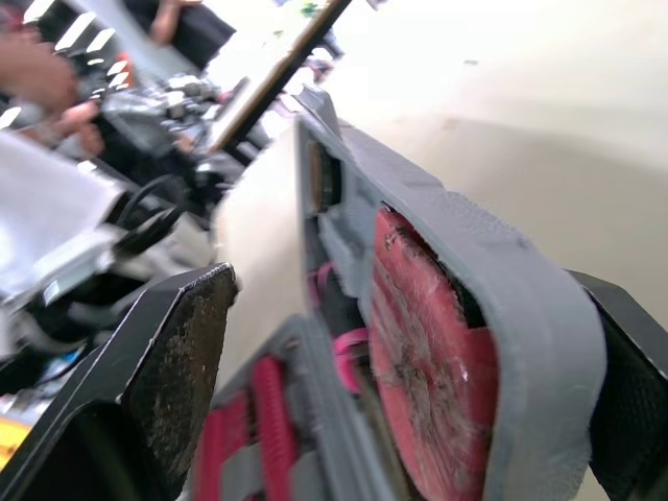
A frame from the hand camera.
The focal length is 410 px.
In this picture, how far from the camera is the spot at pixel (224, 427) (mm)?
266
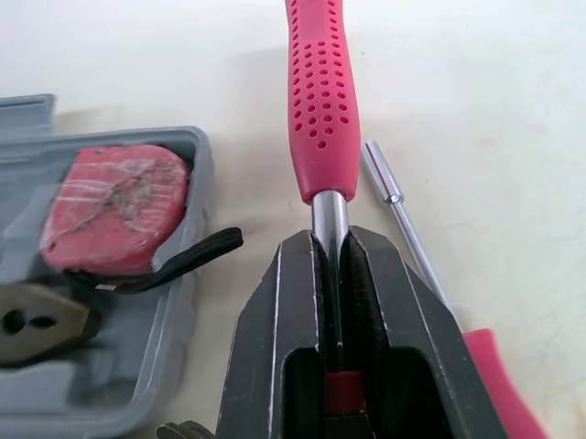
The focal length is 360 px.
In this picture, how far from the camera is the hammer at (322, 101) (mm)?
105
